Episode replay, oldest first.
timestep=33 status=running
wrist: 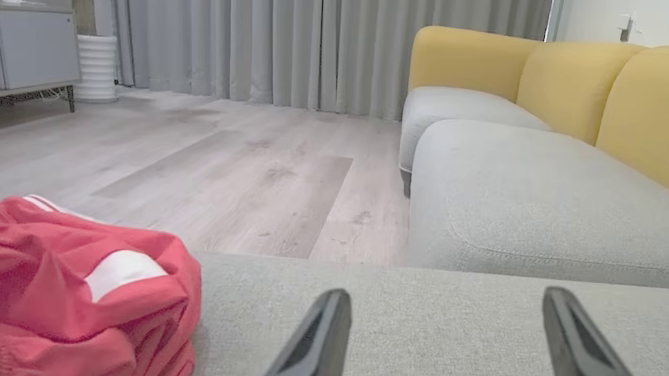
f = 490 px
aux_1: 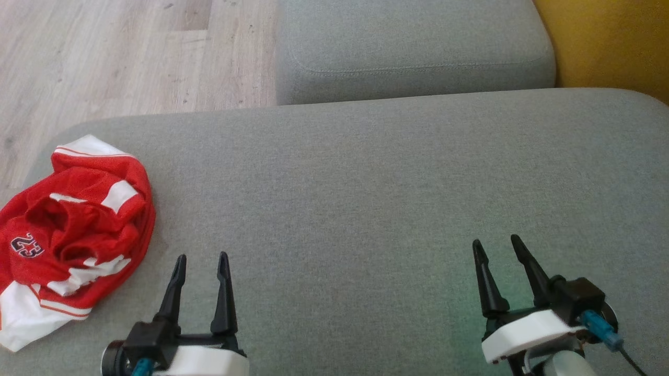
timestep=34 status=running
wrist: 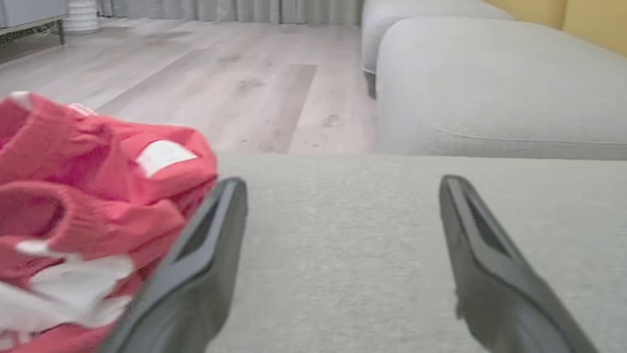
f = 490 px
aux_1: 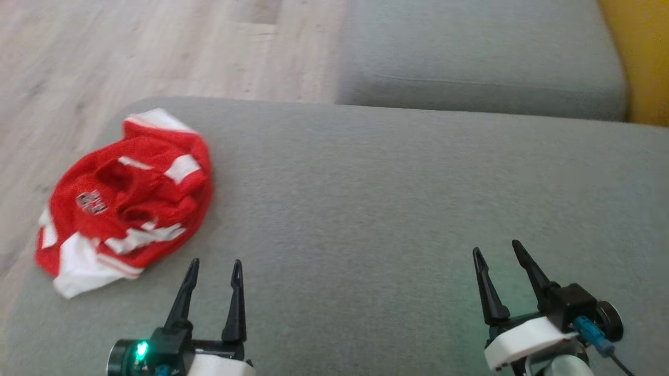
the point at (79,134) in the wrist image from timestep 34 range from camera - 0.24 m
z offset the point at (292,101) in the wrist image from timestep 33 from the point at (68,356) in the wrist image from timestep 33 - 3.64 m
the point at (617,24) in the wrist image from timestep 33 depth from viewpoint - 2.21 m
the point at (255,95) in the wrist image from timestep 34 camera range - 1.95 m
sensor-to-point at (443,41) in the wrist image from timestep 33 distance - 2.80 m
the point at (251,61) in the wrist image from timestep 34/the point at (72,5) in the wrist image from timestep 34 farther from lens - the point at (72,5) in the wrist image from timestep 34
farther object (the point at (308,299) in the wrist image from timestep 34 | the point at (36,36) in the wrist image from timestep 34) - the point at (36,36) in the wrist image from timestep 34
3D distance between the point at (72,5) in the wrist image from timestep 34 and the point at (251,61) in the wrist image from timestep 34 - 1.33 m
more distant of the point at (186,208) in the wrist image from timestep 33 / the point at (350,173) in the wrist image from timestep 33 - the point at (350,173) in the wrist image from timestep 33
